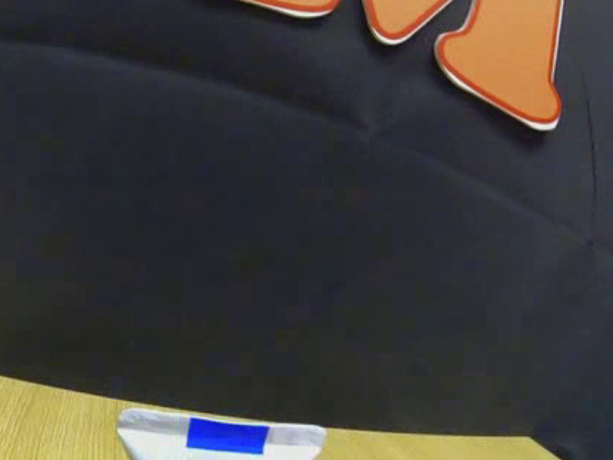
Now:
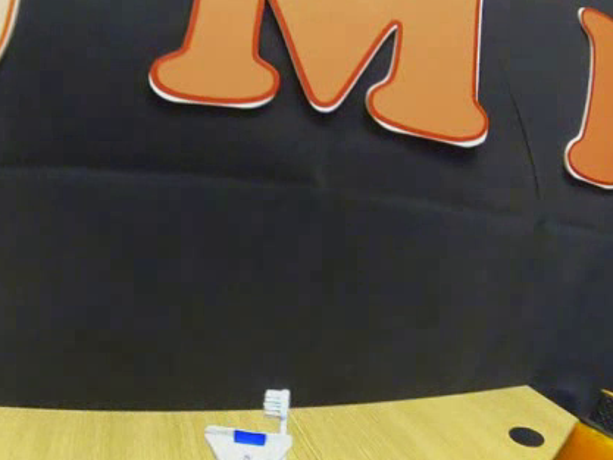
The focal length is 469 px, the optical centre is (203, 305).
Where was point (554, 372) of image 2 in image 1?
[559, 425]
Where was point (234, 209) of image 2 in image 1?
[253, 136]
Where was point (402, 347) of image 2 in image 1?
[417, 361]
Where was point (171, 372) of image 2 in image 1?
[121, 343]
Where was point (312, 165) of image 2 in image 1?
[362, 104]
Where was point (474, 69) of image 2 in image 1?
[551, 50]
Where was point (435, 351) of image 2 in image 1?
[452, 374]
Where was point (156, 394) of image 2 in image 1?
[96, 370]
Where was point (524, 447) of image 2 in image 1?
out of view
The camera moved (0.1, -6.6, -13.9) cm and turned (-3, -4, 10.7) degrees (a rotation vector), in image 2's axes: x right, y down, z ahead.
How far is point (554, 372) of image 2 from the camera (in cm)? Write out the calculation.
In image 1: (559, 425)
Lens distortion: too large to triangulate
Estimated depth ≈ 63.2 cm
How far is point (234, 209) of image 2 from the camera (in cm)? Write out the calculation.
In image 1: (253, 136)
Lens distortion: too large to triangulate
Estimated depth ≈ 48.6 cm
